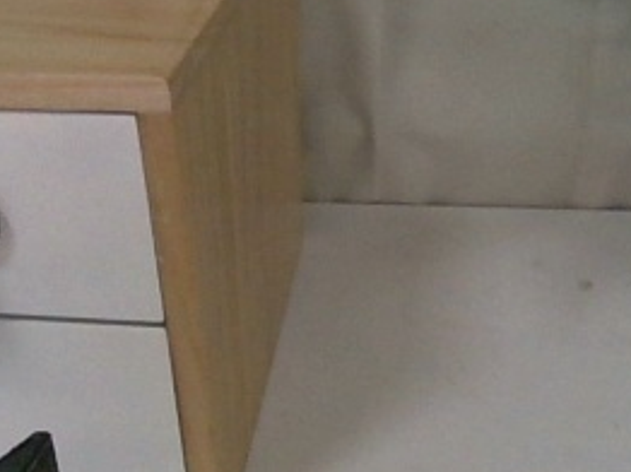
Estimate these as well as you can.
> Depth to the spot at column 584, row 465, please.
17.0 inches
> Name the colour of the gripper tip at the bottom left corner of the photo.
The gripper tip is black.
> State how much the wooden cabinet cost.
Can't tell from the photo.
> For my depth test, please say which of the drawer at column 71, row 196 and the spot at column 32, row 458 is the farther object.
The drawer at column 71, row 196
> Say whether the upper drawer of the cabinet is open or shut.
Shut.
